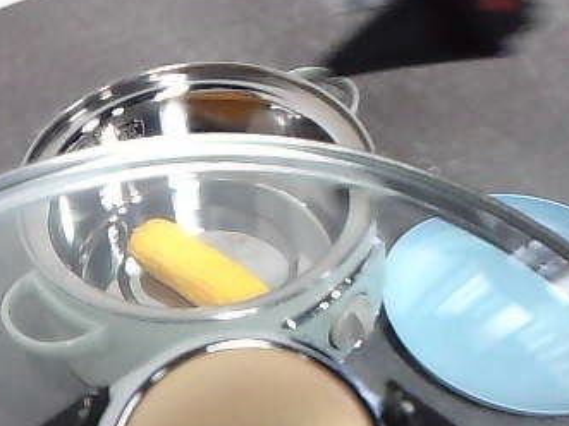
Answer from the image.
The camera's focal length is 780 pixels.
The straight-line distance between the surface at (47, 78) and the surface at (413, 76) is 0.370 meters.
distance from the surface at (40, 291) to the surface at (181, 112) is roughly 0.177 meters
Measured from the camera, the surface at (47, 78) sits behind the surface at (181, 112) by 0.218 meters.
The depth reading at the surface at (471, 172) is 0.694 meters.
